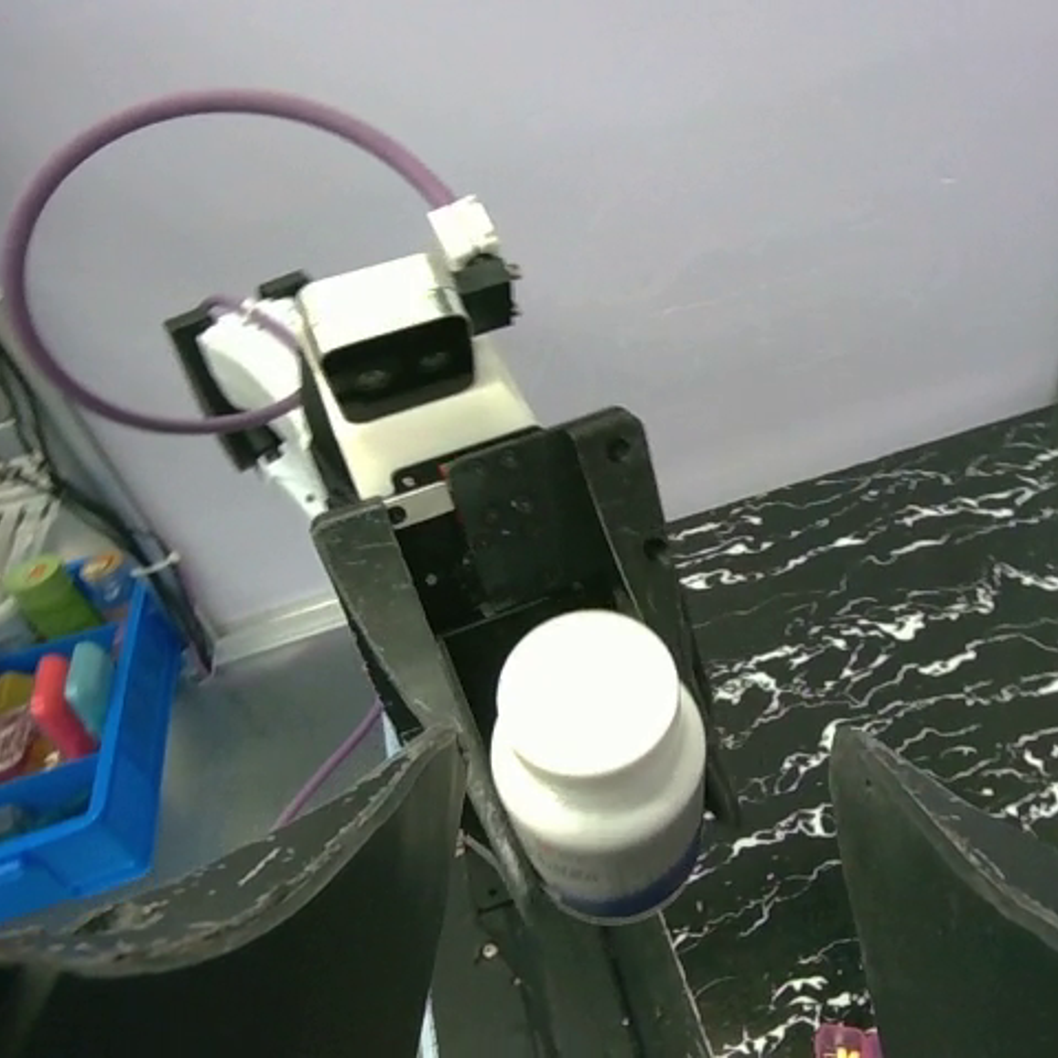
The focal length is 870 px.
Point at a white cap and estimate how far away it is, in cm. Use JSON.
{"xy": [587, 693], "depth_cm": 18.0}
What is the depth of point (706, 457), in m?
0.952
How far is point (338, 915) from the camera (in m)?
0.090
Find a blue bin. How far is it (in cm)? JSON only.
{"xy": [102, 799], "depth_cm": 57.1}
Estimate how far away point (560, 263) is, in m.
0.788
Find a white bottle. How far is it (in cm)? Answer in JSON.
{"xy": [596, 737], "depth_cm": 17.5}
